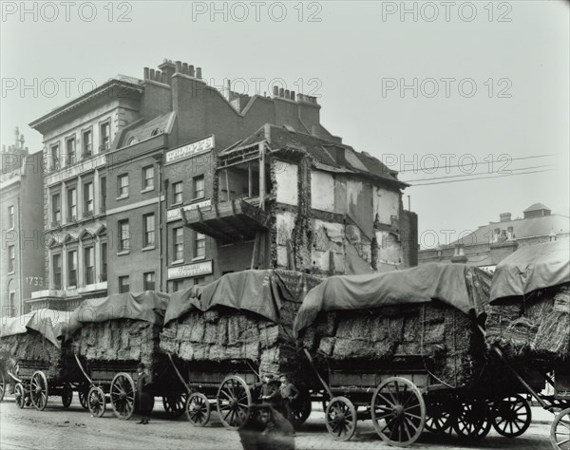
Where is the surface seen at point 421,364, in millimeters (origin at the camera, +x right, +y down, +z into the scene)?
(2415, 2465, 14148)

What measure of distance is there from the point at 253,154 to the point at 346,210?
20.9ft

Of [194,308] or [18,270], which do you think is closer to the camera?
[194,308]

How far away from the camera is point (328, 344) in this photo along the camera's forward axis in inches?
615

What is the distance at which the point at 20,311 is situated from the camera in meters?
53.2

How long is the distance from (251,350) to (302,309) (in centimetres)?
166

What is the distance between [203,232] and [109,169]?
390 inches

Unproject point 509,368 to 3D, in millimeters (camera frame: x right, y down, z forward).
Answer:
(3696, 2368, 13141)

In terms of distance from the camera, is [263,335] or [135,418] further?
[135,418]

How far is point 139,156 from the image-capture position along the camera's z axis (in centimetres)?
4472

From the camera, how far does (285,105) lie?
49.6 meters

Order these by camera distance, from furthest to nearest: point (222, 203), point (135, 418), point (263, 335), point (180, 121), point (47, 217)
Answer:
point (47, 217) > point (180, 121) > point (222, 203) > point (135, 418) > point (263, 335)

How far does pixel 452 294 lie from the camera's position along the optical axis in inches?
535

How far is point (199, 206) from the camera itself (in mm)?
40656

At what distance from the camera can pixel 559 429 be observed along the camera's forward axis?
17703mm

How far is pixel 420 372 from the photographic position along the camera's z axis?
14.2 meters

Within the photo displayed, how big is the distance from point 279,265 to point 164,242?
7663 mm

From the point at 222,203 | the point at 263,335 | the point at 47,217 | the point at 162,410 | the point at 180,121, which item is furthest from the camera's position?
the point at 47,217

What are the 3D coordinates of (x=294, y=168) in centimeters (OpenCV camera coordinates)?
(50, -283, 4003)

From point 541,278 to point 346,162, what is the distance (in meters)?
32.4

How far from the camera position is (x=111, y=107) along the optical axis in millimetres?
47969

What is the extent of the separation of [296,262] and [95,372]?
18315 mm

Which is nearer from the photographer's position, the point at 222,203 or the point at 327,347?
the point at 327,347
